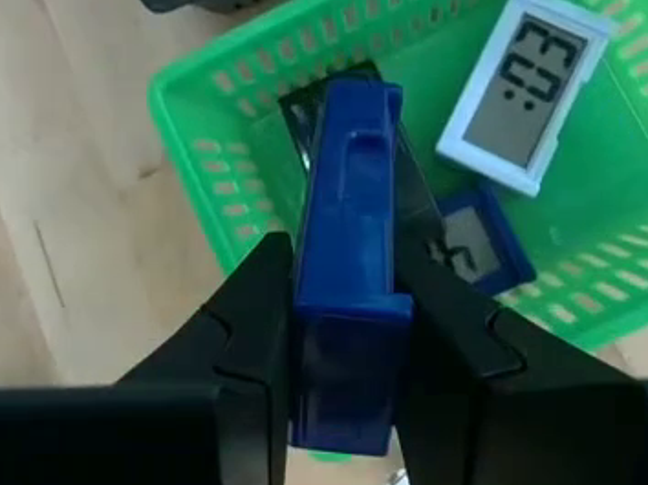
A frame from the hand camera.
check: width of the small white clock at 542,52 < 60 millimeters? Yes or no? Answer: Yes.
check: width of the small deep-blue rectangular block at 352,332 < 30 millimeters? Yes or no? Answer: Yes.
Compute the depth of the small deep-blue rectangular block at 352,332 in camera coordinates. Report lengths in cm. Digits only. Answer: 7.9
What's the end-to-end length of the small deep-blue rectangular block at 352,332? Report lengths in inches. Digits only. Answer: 2.6
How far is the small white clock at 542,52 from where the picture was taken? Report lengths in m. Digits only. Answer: 0.190
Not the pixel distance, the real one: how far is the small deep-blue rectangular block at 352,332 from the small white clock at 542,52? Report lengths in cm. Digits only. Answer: 14.5
